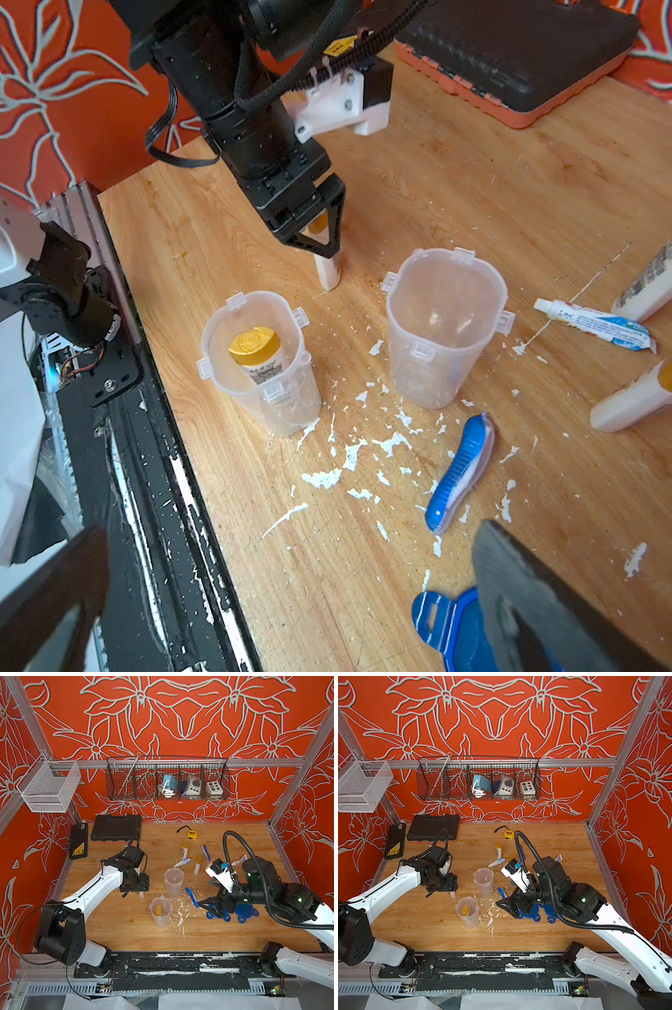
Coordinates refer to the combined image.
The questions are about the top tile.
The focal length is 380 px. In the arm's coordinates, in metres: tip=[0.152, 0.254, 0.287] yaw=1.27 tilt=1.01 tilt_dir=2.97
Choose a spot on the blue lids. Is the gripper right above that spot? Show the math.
Blue lids: at (439, 618)
Going straight down, the gripper lands at: (355, 560)
Gap right in the picture ≈ 0.063 m
Gap up in the picture ≈ -0.037 m
Picture right, in the arm's axes = (cos(yaw), sin(yaw)) = (cos(1.27), sin(1.27)) = (0.296, 0.955)
Picture up, in the arm's axes = (-sin(yaw), cos(yaw)) = (-0.955, 0.296)
Move = gap right · picture right + gap up · picture up = 0.063 · (0.296, 0.955) + (-0.037) · (-0.955, 0.296) = (0.054, 0.049) m
New position = tip + move = (0.152, 0.254) + (0.054, 0.049) = (0.206, 0.303) m
Length of the move = √(0.054² + 0.049²) = 0.073 m
Lined up (within 0.02 m)? 0.073 ≥ 0.02, so no
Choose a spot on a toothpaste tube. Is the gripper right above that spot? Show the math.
Toothpaste tube: at (598, 324)
Going straight down, the gripper lands at: (355, 560)
Gap right in the picture ≈ 0.245 m
Gap up in the picture ≈ 0.183 m
Picture right, in the arm's axes = (cos(yaw), sin(yaw)) = (cos(1.27), sin(1.27)) = (0.296, 0.955)
Picture up, in the arm's axes = (-sin(yaw), cos(yaw)) = (-0.955, 0.296)
Move = gap right · picture right + gap up · picture up = 0.245 · (0.296, 0.955) + 0.183 · (-0.955, 0.296) = (-0.102, 0.288) m
New position = tip + move = (0.152, 0.254) + (-0.102, 0.288) = (0.050, 0.542) m
Length of the move = √((-0.102)² + 0.288²) = 0.306 m
Lined up (within 0.02 m)? 0.306 ≥ 0.02, so no
